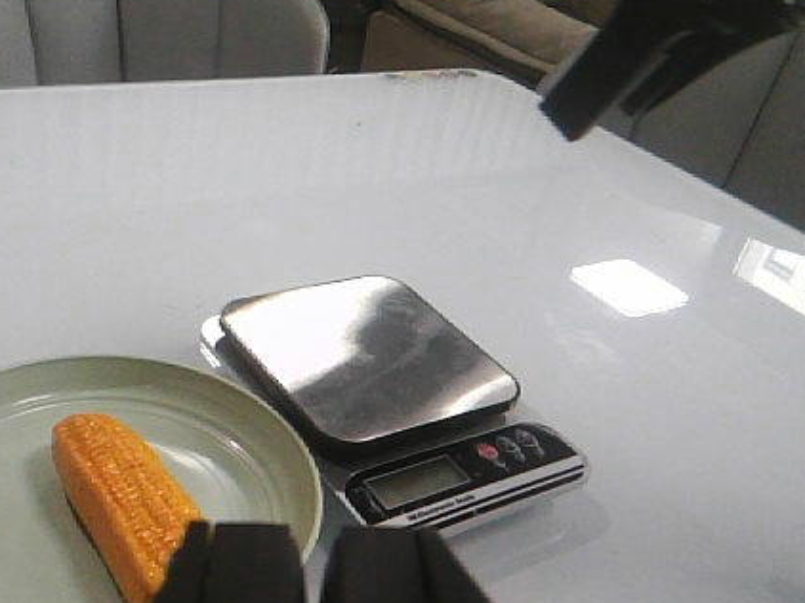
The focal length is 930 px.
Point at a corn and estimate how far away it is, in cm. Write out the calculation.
Pixel: (134, 510)
Endpoints: (85, 526), (173, 476)
Apparent size = √((173 − 85)² + (526 − 476)²) = 101 px
Physical size ≈ 4.3 cm
Distance = focal length × physical size ÷ apparent size = 930 × 4.3 ÷ 101 = 39.6 cm
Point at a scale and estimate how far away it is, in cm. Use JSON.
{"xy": [405, 415], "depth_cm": 49.1}
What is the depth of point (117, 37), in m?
1.202
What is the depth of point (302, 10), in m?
1.186
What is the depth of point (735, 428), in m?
0.599
